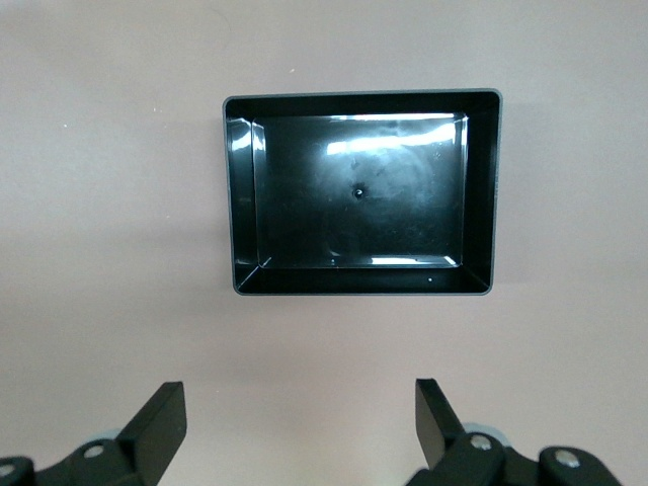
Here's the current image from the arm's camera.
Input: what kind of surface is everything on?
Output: it's a plain, smooth, light greyish-beige surface.
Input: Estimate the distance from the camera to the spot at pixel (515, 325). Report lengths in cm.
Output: 58.1
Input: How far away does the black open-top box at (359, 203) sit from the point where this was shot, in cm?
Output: 56.4
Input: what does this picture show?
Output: an empty, shiny black rectangular tray seen from above, with two dark gripper fingers at the bottom of the view.
